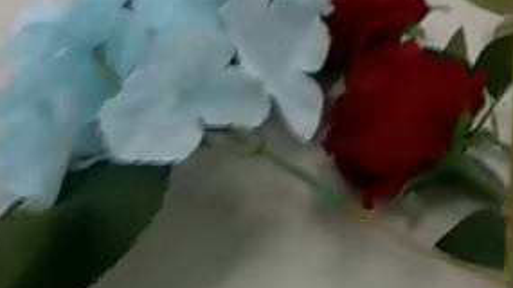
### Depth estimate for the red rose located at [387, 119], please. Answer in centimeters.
33.5

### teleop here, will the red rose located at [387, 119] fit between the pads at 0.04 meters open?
no

